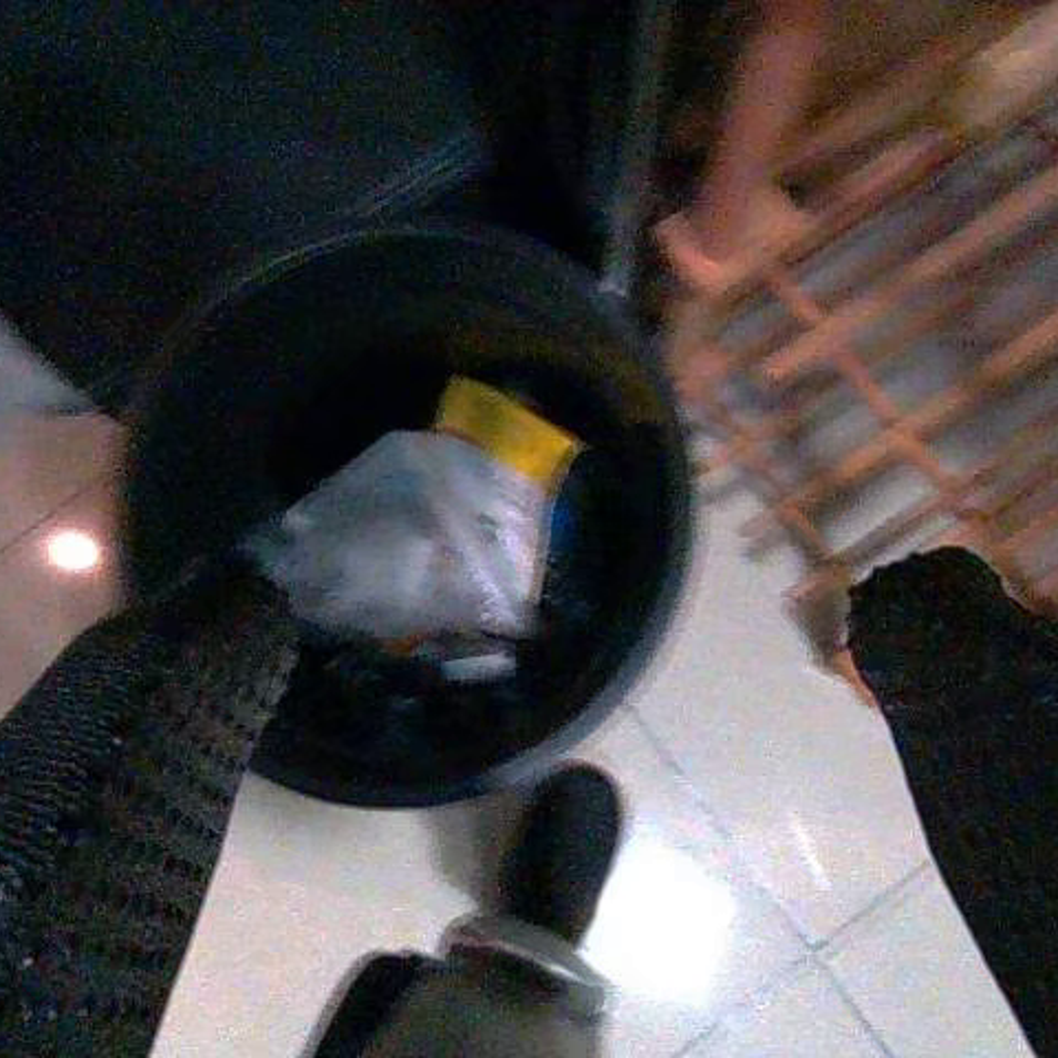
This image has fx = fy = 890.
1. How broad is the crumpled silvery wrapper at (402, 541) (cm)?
11.6 centimetres.
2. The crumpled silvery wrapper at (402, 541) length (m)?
0.169 metres.
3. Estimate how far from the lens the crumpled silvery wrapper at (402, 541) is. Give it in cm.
50.5 centimetres.
